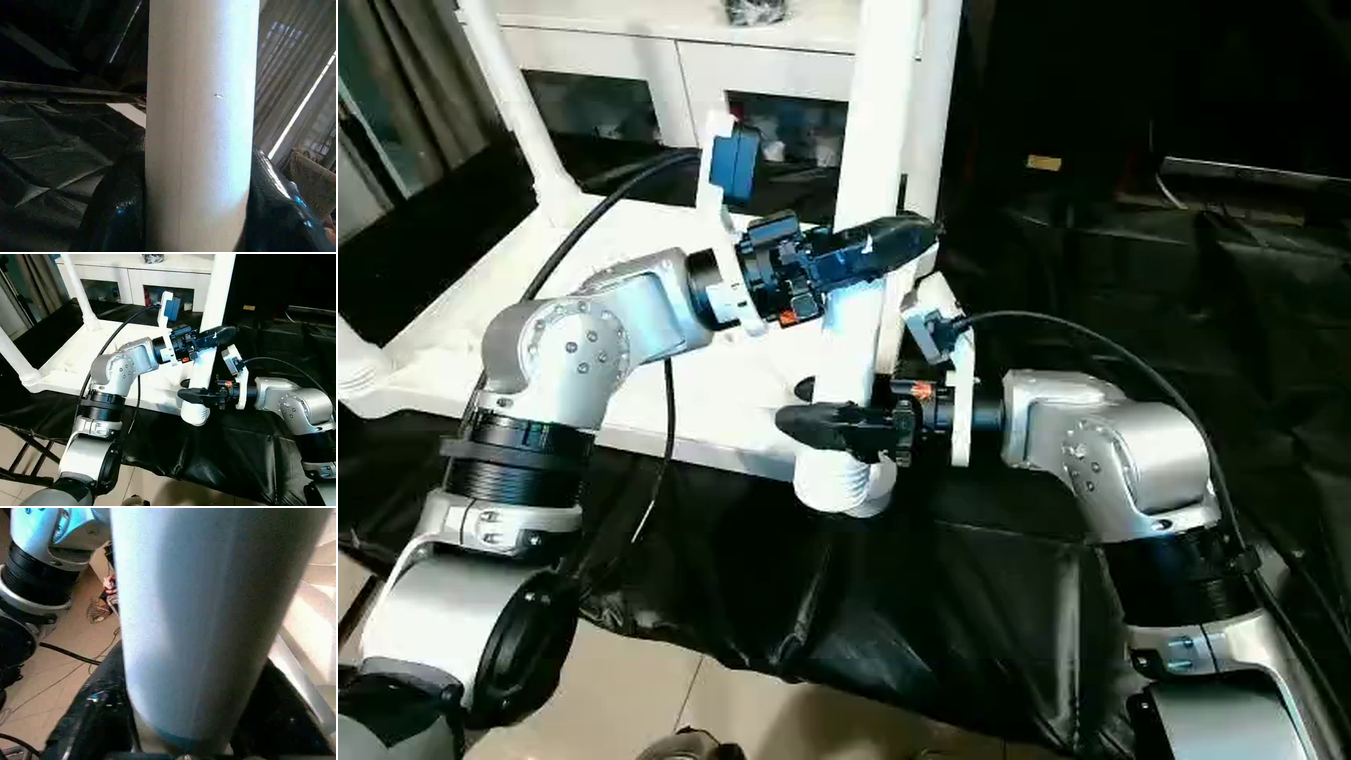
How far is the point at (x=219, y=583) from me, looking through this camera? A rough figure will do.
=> About 0.04 m.
